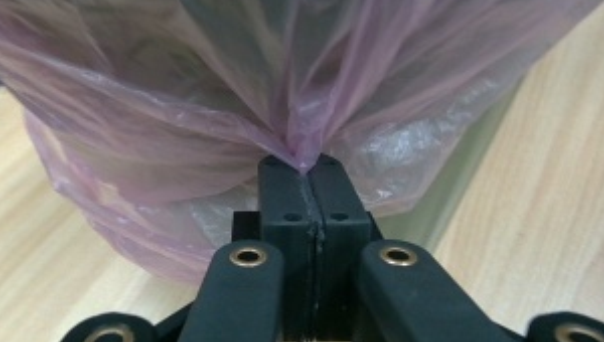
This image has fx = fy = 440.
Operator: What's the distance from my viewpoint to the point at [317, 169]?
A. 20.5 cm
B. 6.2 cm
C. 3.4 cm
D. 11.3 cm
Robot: D.
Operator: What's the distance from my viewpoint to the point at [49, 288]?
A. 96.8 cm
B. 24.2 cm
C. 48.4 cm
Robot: B.
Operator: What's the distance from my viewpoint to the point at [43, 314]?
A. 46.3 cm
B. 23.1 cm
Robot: B.
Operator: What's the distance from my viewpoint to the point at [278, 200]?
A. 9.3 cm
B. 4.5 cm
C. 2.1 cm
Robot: A.
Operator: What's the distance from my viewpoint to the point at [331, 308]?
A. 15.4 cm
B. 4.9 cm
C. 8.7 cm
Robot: C.
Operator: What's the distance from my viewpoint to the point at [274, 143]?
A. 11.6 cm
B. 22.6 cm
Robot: A.
